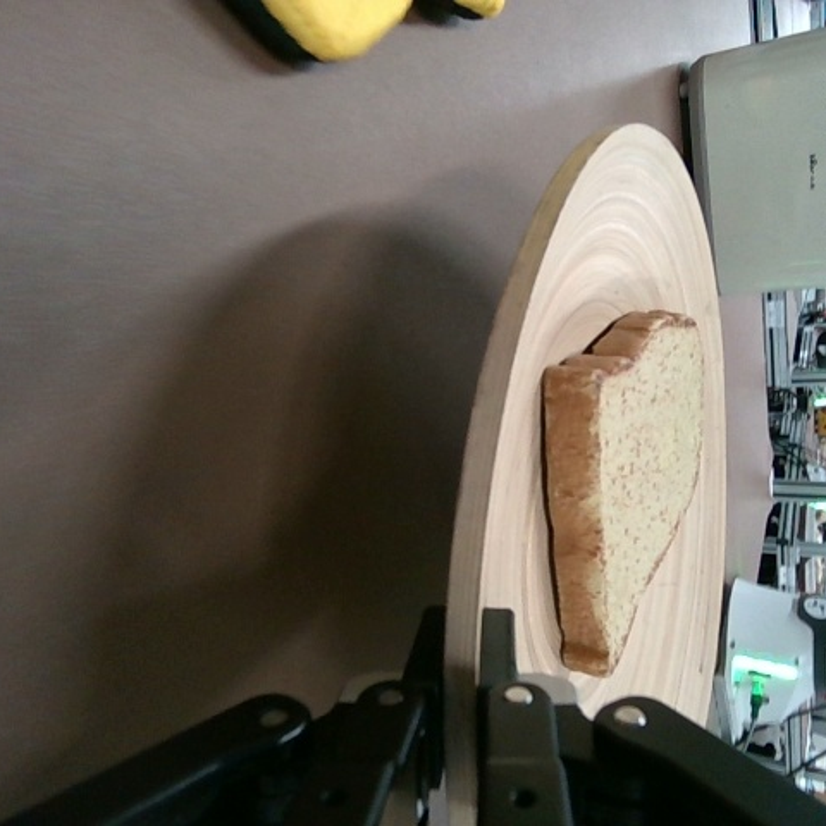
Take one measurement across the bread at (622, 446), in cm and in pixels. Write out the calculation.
Physical size ≈ 12.1 cm
Edges: (622, 319), (622, 651)
Size in the image = 651 - 319 = 332 px
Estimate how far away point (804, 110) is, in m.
0.623
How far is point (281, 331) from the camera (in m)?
0.192
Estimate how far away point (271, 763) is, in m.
0.105
